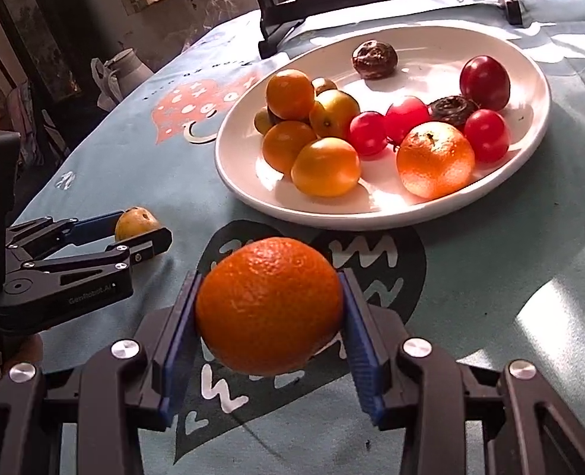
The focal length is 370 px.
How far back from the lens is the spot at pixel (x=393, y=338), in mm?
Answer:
89
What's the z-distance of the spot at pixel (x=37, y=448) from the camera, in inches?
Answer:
2.0
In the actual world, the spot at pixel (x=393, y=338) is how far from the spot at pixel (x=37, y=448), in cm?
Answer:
8.6
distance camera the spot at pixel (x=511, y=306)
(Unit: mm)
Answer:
148
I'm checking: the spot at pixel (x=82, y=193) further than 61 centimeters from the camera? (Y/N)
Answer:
N
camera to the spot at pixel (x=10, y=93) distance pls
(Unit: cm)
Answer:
150.3
